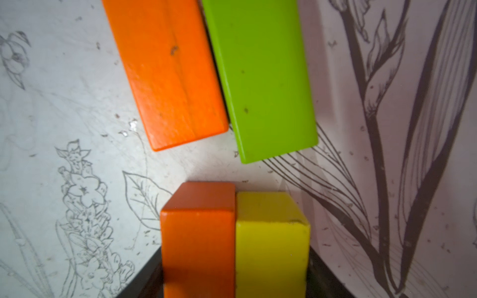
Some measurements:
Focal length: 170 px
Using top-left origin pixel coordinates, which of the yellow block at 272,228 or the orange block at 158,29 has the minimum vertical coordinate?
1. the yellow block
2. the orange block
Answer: 2
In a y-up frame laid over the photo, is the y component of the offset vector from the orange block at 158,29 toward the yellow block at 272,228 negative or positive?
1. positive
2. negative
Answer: 2
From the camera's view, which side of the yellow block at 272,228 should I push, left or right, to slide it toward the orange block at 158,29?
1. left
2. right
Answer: 2
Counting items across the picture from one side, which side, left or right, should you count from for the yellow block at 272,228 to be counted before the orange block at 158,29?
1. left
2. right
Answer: 2
